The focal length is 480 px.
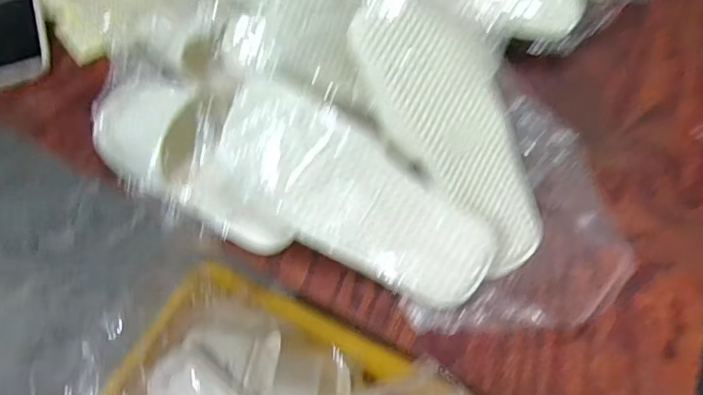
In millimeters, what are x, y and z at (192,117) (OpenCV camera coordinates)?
(-159, -80, 477)

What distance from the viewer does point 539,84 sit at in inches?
23.30

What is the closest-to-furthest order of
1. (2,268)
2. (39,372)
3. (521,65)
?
(521,65) < (39,372) < (2,268)

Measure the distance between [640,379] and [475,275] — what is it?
6.32 inches

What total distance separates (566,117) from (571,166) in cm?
14.3

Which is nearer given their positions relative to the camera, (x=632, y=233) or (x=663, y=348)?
(x=663, y=348)

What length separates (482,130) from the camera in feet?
1.49

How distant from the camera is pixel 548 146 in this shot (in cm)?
46.7

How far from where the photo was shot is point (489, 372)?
1.345 feet

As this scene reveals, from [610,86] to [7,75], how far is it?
2.457 ft

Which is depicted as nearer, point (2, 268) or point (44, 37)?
point (44, 37)

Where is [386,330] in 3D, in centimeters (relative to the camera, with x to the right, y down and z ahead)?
(3.2, 12.1, 43.5)

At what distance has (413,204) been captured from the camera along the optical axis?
1.401 feet

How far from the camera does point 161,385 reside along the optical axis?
0.65 meters

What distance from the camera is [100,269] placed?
3.787ft

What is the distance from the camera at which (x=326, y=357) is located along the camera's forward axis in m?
0.71

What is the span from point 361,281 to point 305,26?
9.63 inches

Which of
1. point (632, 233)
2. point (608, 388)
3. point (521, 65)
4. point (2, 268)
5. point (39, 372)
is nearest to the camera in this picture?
point (608, 388)

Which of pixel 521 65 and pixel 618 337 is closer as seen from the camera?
pixel 618 337

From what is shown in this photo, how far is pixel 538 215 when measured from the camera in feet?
1.53

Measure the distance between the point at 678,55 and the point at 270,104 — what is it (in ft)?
1.72

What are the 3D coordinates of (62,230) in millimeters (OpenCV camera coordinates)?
(-743, 86, 1223)

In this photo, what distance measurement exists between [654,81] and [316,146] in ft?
1.47
